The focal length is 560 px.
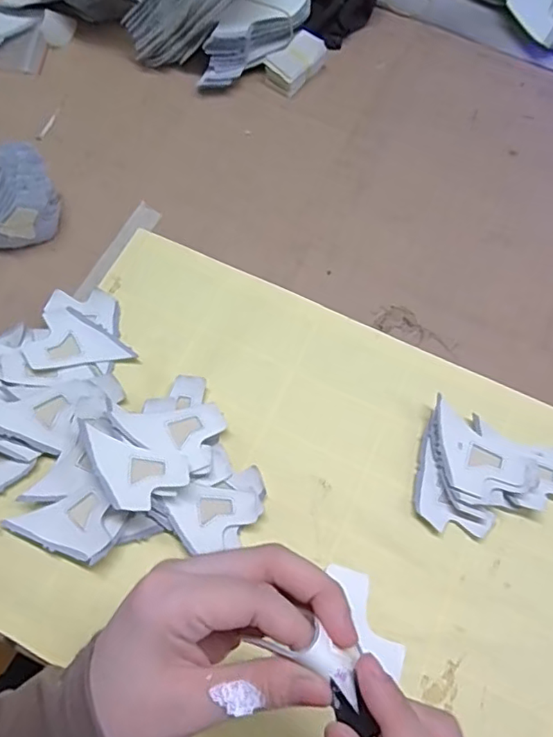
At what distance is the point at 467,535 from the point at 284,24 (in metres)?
0.482

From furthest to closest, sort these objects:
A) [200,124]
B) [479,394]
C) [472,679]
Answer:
[200,124], [479,394], [472,679]

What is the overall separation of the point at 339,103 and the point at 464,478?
1.212 ft

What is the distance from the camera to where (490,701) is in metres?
0.359

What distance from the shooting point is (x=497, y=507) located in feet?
1.295

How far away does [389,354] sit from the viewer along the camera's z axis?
1.472 ft

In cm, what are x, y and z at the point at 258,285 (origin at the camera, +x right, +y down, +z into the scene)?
(-1.5, -6.9, 46.5)

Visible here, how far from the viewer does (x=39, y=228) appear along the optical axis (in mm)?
455

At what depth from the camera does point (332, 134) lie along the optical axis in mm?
527

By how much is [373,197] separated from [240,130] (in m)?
0.144

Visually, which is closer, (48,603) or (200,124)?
(48,603)

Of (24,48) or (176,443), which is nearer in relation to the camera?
(176,443)

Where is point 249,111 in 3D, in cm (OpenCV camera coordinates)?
(-2.6, -24.7, 53.6)

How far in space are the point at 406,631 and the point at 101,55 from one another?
574mm

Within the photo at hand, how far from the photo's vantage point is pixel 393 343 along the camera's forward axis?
1.484 feet

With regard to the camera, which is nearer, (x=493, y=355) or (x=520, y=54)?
(x=493, y=355)

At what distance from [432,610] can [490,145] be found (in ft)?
1.368

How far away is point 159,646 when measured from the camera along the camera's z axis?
0.214 m

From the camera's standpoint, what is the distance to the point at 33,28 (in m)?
0.552

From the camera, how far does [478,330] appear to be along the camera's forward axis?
1.496 ft

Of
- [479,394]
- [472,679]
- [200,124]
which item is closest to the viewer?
[472,679]

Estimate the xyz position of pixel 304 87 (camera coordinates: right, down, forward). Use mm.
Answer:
(27, -274, 544)

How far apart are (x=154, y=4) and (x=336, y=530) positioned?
47.6cm
